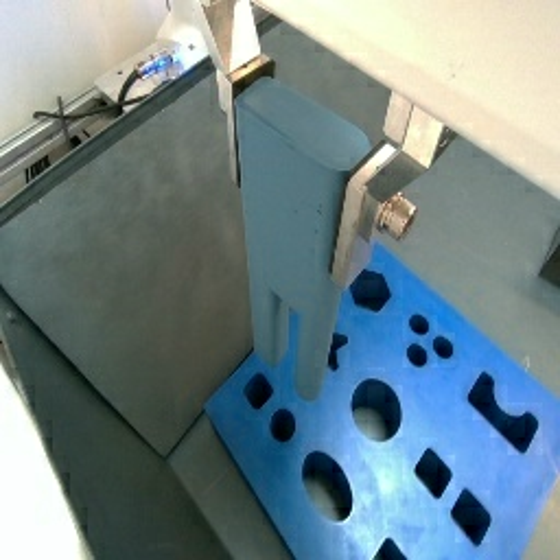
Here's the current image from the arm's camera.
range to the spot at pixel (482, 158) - 52.0 centimeters.
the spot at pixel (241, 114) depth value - 13.1 centimeters.
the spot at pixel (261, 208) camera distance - 15.8 centimeters.
